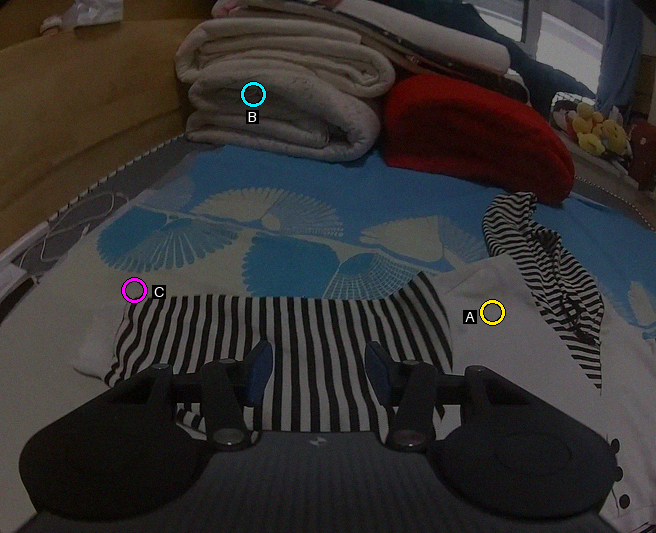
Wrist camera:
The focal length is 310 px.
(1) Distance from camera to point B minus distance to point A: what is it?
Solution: Roughly 31.6 cm.
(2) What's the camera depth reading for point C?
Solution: Roughly 34.7 cm.
